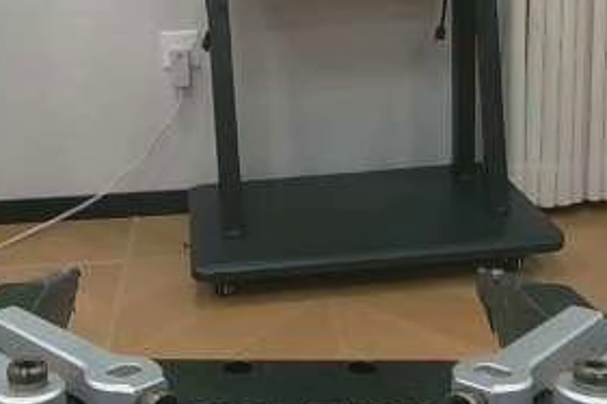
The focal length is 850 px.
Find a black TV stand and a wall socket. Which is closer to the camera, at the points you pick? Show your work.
Black TV stand: at (456, 214), depth ≈ 166.3 cm
Wall socket: at (178, 44), depth ≈ 187.7 cm
Comparison: 166.3 < 187.7
Closer: black TV stand
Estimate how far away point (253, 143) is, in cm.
193.2
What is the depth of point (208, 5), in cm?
160.2
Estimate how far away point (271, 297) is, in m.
1.574
